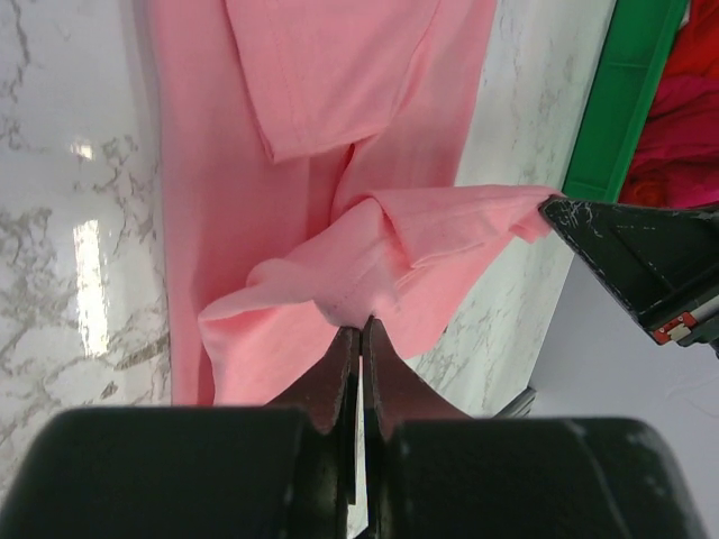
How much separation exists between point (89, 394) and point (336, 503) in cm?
16.8

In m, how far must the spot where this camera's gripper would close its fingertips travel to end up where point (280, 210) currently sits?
0.09

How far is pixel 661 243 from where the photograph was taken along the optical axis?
0.24m

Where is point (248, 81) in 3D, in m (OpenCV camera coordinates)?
(-0.048, -0.078, 0.181)

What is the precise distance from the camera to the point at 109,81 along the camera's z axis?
14.9cm

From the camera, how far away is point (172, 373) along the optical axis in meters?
0.21

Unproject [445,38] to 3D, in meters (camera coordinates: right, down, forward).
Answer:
(0.048, -0.141, 0.265)

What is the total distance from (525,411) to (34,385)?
31.79 inches

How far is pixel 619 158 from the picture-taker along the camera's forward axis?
0.46 m

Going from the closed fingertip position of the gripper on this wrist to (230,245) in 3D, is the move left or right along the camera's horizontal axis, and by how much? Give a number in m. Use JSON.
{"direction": "left", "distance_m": 0.062}

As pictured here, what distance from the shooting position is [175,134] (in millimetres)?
171

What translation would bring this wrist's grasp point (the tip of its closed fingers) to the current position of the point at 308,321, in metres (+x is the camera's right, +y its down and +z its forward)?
(-0.028, 0.008, 0.080)

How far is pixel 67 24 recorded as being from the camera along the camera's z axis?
135mm

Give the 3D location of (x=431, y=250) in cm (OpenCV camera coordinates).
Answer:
(3.1, -1.0, 21.0)

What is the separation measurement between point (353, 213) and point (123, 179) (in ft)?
0.33

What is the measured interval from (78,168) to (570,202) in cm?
23.8

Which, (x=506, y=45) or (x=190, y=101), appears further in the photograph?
(x=506, y=45)

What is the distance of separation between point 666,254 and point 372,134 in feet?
0.57

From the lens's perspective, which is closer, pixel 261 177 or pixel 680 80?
pixel 261 177

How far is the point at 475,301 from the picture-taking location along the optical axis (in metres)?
0.45

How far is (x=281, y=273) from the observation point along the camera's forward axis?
0.18 m

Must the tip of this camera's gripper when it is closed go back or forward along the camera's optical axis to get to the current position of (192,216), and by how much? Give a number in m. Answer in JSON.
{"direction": "forward", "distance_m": 0.039}

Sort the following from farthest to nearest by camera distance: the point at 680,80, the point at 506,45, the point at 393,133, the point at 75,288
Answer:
the point at 680,80, the point at 506,45, the point at 393,133, the point at 75,288

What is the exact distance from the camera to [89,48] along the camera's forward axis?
14.1 centimetres

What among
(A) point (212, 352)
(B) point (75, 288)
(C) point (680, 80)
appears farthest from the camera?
(C) point (680, 80)

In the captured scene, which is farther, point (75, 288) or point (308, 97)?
point (308, 97)

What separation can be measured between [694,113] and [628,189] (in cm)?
10.3
